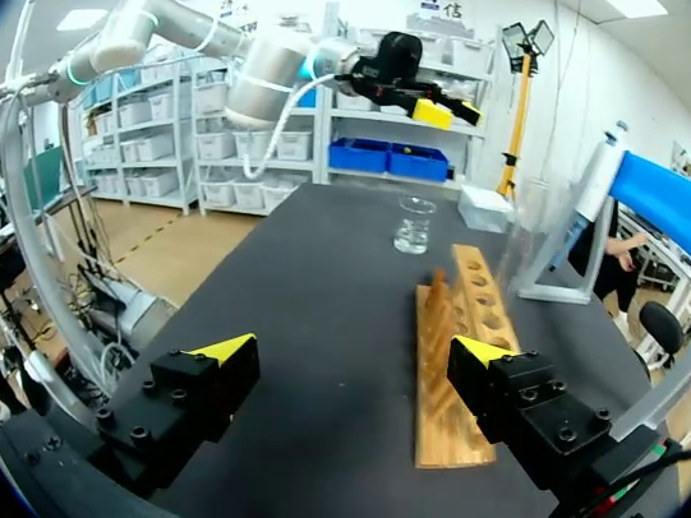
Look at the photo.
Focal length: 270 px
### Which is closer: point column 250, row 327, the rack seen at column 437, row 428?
the rack seen at column 437, row 428

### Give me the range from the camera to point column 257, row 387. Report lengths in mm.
230 mm

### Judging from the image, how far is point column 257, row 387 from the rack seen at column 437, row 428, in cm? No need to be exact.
17 cm

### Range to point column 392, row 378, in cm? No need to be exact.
25 cm

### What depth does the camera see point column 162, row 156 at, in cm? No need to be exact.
225 cm

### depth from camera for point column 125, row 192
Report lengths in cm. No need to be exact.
240 cm

